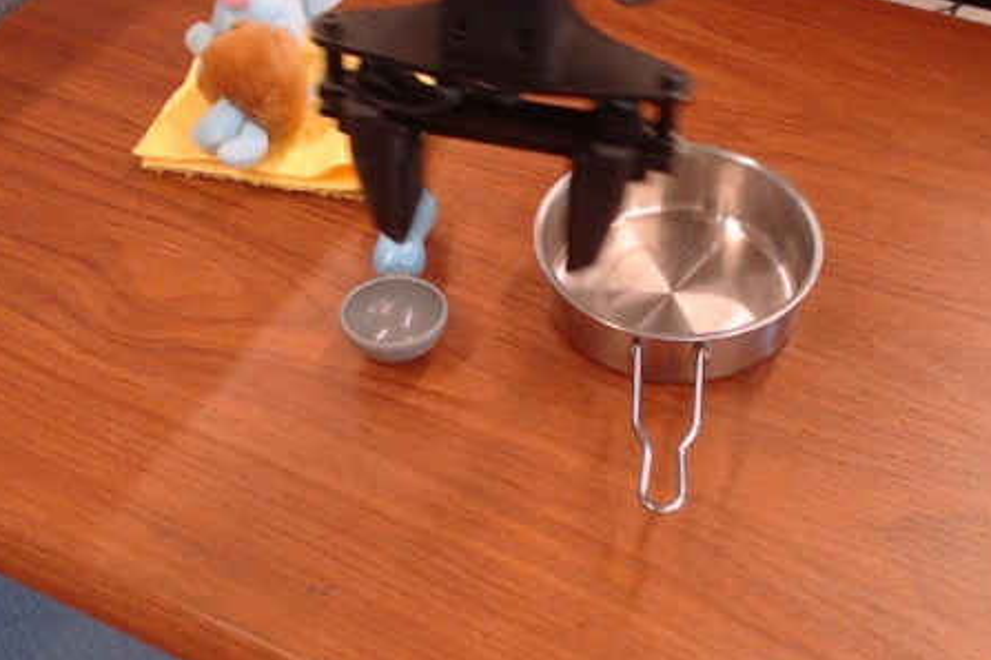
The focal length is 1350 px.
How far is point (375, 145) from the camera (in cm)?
36.8
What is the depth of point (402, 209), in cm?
39.4
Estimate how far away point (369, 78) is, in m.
0.362
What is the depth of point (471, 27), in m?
0.338
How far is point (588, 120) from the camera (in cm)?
36.6
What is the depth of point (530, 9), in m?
0.331
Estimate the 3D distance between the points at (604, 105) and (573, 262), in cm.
5.3
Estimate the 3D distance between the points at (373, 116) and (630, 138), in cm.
6.9
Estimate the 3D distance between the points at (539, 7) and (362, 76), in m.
0.059
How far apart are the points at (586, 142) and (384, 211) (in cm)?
6.6
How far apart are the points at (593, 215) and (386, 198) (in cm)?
5.9
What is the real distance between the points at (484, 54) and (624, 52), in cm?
4.0
